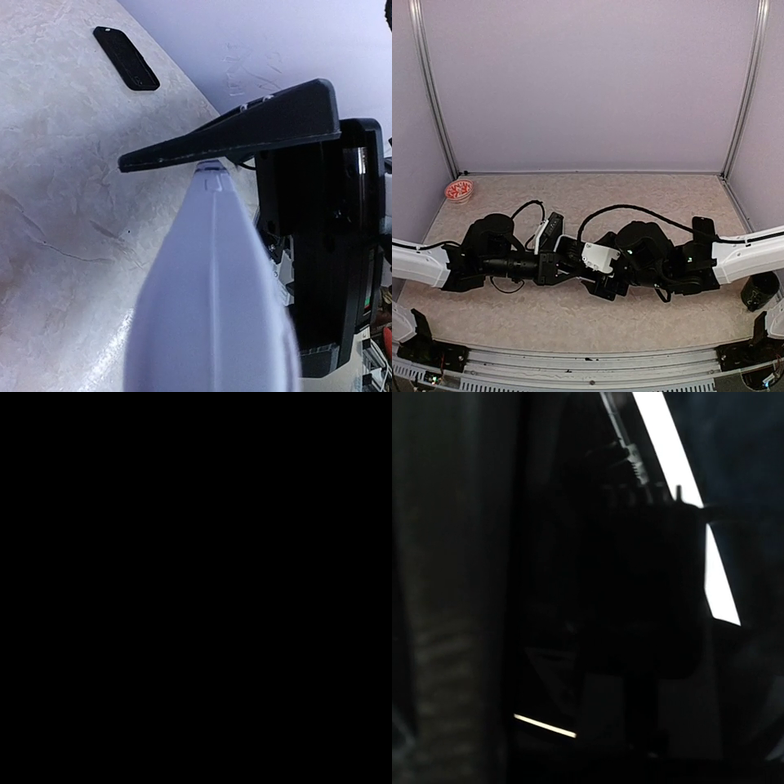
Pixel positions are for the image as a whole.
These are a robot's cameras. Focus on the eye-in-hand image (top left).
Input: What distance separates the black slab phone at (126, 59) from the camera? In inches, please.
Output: approximately 17.4 in
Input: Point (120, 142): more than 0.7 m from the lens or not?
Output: nope
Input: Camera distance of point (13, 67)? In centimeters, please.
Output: approximately 27.4 cm
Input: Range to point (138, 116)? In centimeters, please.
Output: approximately 40.6 cm
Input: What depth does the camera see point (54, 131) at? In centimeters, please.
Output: approximately 28.5 cm
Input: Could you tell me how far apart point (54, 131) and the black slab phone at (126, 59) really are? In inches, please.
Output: approximately 8.9 in
